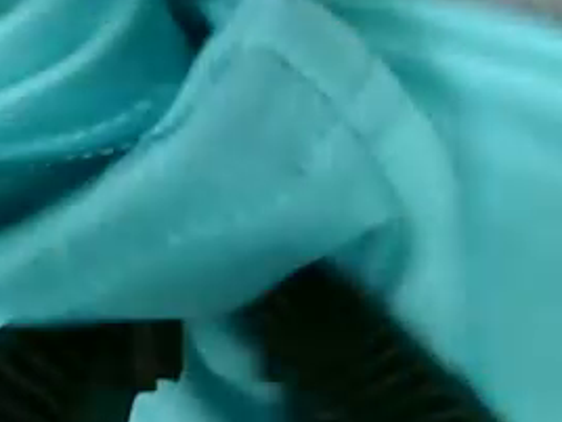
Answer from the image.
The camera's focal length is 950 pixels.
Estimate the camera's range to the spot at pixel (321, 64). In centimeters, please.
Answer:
Roughly 10.3 centimeters.
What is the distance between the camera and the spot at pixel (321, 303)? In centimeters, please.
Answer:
Estimated at 11.7 centimeters.
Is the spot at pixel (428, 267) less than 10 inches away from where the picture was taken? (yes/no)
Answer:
yes
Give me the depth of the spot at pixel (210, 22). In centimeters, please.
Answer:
The spot at pixel (210, 22) sits about 10.3 centimeters away.
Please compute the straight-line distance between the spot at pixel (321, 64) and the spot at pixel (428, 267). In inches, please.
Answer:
Approximately 1.2 inches.
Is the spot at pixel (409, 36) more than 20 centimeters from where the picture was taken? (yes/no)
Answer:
no
